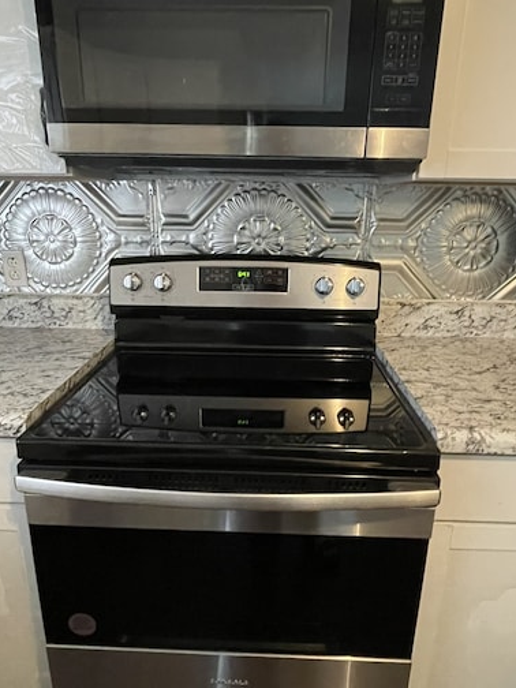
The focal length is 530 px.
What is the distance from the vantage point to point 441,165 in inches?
49.1

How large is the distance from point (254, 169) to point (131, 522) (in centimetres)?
86

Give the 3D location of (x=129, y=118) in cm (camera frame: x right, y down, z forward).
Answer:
(-27, -48, 114)

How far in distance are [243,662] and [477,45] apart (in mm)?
1421

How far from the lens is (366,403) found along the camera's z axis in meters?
1.22

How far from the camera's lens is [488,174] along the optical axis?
1251 millimetres

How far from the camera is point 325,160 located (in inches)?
47.0

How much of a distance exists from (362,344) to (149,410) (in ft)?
2.07

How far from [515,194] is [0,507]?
1560mm

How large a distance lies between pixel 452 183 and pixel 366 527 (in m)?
0.99

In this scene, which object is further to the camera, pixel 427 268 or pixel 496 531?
pixel 427 268

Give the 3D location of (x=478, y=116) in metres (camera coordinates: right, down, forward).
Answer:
(0.50, -0.51, 1.22)

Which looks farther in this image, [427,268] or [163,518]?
[427,268]

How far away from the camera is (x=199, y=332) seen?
58.9 inches

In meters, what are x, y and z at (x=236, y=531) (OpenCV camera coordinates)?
(-0.04, 0.36, 1.03)

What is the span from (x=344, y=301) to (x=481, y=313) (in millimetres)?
462

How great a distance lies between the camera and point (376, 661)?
1113 millimetres

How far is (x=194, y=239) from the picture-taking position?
5.27 feet

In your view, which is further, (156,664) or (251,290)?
(251,290)

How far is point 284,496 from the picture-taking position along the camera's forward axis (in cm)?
97

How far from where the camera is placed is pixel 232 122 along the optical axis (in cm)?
114
